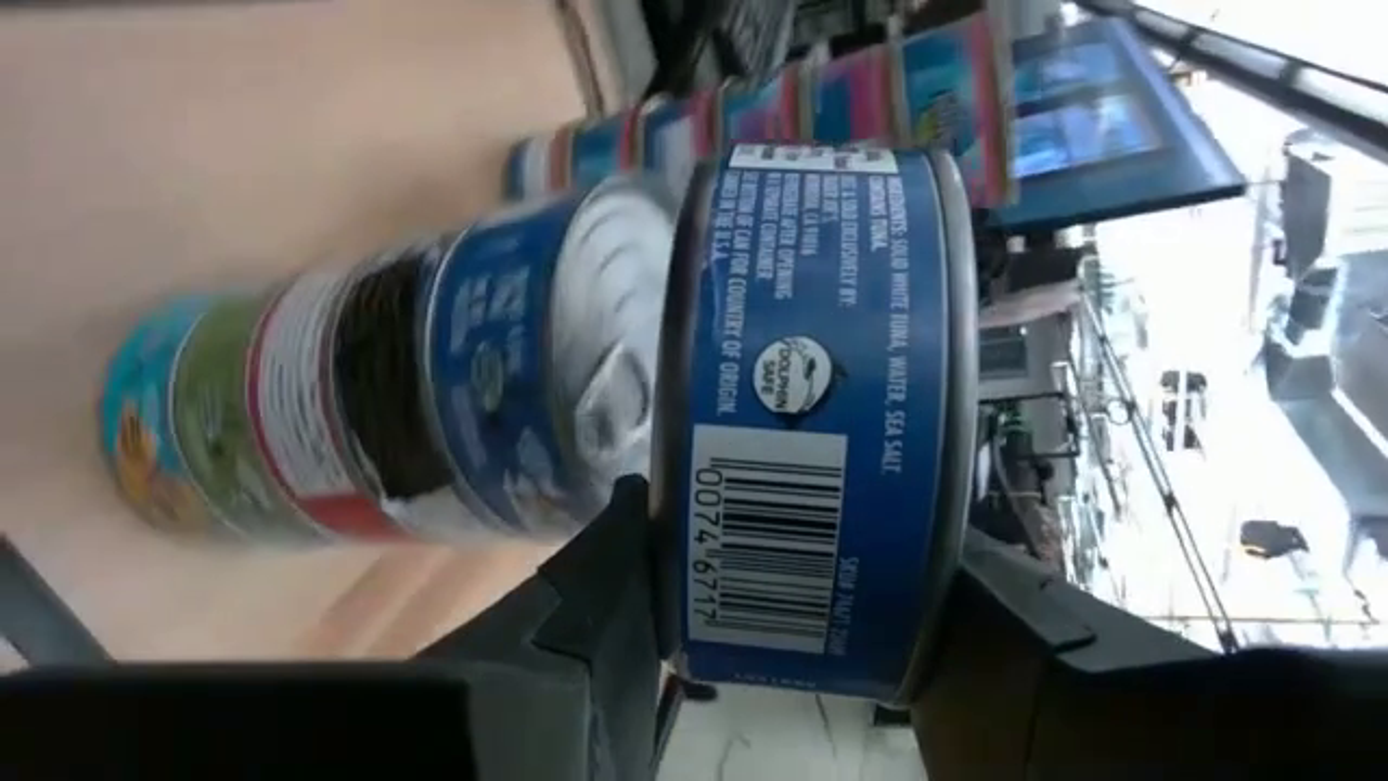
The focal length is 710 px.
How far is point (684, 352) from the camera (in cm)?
7.8
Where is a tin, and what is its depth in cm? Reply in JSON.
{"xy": [543, 291], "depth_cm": 13.3}
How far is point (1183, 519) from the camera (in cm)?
386.9
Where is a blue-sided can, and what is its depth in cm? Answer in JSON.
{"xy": [816, 393], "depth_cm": 7.6}
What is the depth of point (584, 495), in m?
0.141
